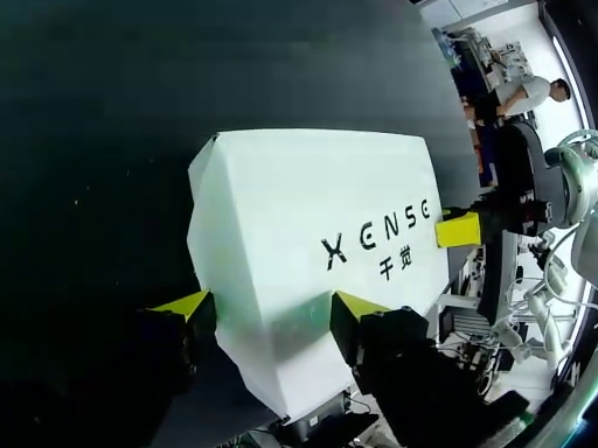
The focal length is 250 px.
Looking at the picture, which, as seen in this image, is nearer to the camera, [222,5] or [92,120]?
[92,120]

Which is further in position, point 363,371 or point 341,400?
point 341,400

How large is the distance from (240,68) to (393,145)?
0.384 feet

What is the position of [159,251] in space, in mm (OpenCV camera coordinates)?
(-67, 15, 106)

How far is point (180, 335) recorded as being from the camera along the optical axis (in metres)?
0.07

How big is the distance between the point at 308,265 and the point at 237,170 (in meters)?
0.05

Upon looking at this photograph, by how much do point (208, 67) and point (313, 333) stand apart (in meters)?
0.16

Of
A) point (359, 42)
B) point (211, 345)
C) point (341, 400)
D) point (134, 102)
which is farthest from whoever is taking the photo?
point (341, 400)

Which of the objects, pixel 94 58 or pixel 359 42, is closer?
pixel 94 58

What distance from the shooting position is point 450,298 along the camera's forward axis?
1250mm

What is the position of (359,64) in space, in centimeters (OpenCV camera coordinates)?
(6.6, -16.2, 21.1)

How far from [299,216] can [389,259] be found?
0.08m

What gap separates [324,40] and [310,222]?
186 millimetres

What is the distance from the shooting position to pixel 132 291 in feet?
0.32

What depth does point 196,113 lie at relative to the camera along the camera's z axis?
4.63 inches

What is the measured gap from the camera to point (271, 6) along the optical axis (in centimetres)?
15.0

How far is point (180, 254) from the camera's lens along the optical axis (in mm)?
113

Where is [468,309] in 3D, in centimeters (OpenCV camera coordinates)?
(127.1, 65.6, 143.5)

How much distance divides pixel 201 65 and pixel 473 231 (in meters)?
0.26

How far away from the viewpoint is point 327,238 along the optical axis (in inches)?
4.55

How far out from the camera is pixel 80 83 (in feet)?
0.24

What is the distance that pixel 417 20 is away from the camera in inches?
16.53

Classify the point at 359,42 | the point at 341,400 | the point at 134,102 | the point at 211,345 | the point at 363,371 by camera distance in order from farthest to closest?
the point at 341,400
the point at 359,42
the point at 211,345
the point at 134,102
the point at 363,371
